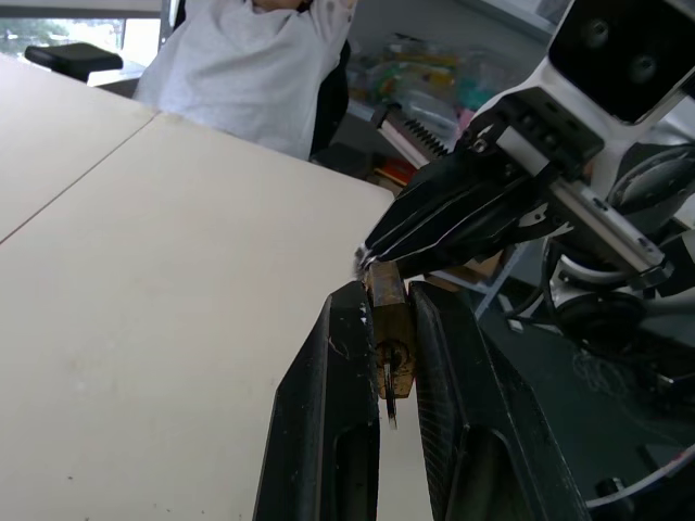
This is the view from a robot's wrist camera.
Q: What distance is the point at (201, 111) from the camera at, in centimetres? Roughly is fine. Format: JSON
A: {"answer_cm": 90}
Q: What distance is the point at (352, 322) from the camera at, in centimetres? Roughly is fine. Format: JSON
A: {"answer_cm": 8}
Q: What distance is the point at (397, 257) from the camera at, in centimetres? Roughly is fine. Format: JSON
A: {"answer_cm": 12}
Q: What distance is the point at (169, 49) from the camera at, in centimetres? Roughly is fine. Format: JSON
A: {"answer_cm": 89}
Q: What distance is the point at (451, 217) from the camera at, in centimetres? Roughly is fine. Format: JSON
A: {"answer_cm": 13}
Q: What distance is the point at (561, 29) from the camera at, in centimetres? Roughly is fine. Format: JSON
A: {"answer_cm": 14}
